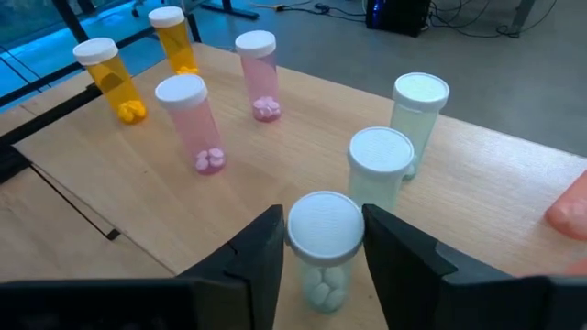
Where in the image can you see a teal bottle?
(323, 275)

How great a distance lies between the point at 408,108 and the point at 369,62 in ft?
7.116

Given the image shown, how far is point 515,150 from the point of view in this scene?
0.642 feet

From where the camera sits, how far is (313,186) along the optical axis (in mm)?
186

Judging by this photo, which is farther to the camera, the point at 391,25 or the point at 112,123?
the point at 391,25

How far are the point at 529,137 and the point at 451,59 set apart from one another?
0.849 meters

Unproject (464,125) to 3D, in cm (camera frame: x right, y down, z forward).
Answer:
(12.0, -2.9, 21.5)

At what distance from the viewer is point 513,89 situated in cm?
185.4

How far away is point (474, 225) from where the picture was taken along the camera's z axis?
0.162 meters

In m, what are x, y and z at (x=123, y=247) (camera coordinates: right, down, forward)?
(-0.197, 0.091, 0.329)

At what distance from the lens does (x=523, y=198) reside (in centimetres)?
17.1

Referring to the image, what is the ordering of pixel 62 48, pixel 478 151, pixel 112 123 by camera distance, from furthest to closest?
pixel 62 48, pixel 112 123, pixel 478 151

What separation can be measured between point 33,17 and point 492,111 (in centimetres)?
378.3

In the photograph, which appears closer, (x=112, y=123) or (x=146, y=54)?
(x=112, y=123)

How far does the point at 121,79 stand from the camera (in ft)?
0.719

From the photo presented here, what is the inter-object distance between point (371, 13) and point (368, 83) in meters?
0.886

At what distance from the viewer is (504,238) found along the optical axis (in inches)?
6.10

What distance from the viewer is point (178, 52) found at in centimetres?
25.5
